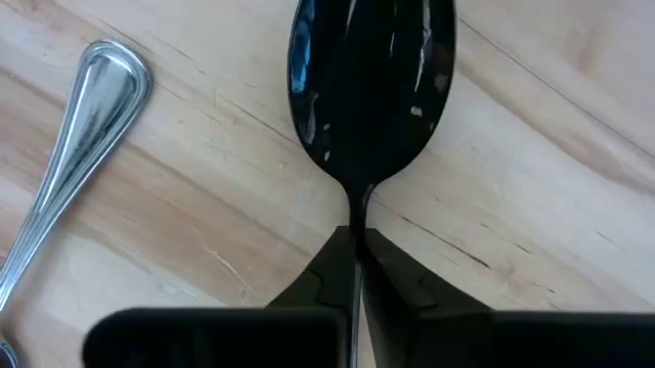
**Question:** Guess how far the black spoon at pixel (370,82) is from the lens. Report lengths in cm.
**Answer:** 8.8

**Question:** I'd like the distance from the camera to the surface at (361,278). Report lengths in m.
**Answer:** 0.095

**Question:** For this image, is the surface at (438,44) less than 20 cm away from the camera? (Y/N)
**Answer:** Y

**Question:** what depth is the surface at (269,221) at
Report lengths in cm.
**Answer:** 11.4

